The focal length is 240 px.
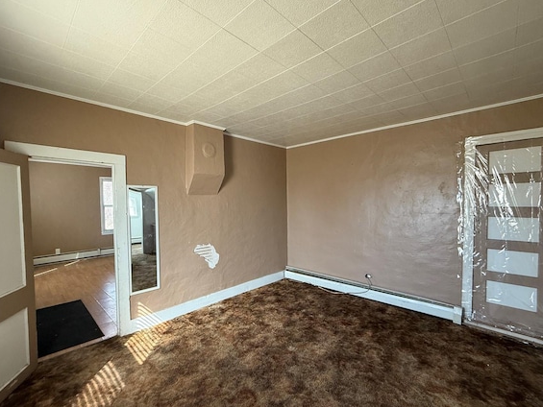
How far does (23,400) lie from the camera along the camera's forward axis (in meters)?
1.76

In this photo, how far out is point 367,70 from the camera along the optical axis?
207 cm

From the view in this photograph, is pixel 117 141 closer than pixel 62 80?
No

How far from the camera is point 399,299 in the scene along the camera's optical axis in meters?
3.41

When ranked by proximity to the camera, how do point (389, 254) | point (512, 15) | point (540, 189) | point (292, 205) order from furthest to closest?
1. point (292, 205)
2. point (389, 254)
3. point (540, 189)
4. point (512, 15)

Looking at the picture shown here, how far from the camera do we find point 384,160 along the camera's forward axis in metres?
3.61

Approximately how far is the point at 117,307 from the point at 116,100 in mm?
2281

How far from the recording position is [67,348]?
2.44 metres

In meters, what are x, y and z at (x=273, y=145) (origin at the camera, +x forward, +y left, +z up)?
(4.58, -0.03, 1.07)

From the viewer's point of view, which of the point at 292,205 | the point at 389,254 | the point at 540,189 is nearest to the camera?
the point at 540,189

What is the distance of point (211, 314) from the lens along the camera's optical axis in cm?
322

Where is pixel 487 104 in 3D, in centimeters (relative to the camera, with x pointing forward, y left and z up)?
(281, -241, 110)

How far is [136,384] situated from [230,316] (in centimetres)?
134

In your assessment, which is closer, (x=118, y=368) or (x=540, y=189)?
(x=118, y=368)

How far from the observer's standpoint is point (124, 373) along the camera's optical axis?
2075mm

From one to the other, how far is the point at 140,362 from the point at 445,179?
13.1 feet

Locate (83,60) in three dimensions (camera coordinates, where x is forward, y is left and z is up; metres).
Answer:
(1.84, 1.42, 1.07)

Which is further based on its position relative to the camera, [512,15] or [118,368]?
[118,368]

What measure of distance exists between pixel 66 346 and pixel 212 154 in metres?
2.72

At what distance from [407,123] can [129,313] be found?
169 inches

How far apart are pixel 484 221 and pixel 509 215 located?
217 millimetres

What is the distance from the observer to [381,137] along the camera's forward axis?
11.9ft

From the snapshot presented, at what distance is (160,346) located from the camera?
249cm
